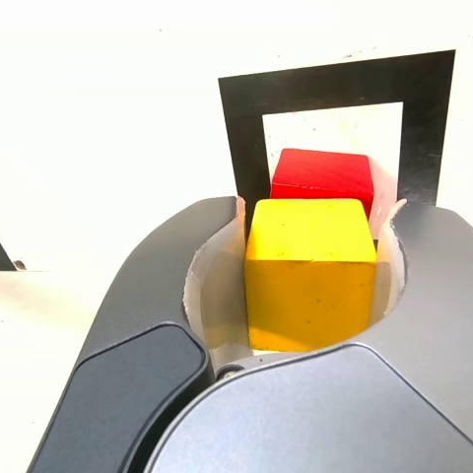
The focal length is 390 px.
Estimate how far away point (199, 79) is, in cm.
17.5
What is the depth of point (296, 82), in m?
0.168
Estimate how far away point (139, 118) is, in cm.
19.1
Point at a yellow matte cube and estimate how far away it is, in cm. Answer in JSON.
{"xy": [331, 278], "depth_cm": 10.9}
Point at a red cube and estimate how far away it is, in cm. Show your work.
Location: (307, 174)
Edges: (275, 168), (372, 187)
Size in pixels = sqrt((372 - 275)^2 + (187 - 168)^2) = 99 px
True size: about 4.0 cm
Distance from the camera = focal length * true size / size in pixels = 390 * 4.0 / 99 = 15.8 cm
